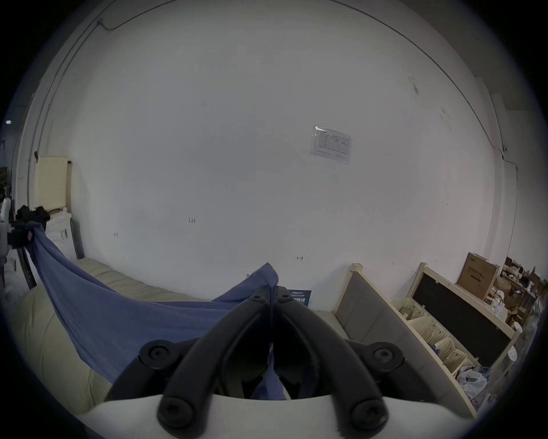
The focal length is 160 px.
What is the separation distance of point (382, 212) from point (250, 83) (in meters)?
1.049

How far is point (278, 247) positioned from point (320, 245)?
22.9 cm

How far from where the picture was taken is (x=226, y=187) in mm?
773

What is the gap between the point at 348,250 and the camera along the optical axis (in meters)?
0.886

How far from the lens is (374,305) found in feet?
1.890

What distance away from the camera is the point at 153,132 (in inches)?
26.28

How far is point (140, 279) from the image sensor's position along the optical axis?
84.0 centimetres

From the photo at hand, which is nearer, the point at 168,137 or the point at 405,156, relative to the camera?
the point at 168,137

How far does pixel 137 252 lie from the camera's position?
2.630ft

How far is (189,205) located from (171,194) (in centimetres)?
13.1

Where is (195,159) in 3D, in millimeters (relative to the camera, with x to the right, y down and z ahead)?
(-404, -305, 729)

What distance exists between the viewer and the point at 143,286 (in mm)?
758

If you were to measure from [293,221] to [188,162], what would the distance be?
0.627 metres

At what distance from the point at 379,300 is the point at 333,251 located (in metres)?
0.384

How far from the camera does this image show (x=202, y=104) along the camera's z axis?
66.3 centimetres

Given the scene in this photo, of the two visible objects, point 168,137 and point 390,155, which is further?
point 390,155

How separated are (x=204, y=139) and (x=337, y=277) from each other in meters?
1.093

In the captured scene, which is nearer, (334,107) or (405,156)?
(334,107)

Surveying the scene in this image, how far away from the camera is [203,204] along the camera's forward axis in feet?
2.563

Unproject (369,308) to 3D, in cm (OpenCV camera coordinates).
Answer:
(44.5, 41.4, 59.6)

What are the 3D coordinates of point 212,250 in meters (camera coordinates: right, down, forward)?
(-0.336, 0.168, 0.837)
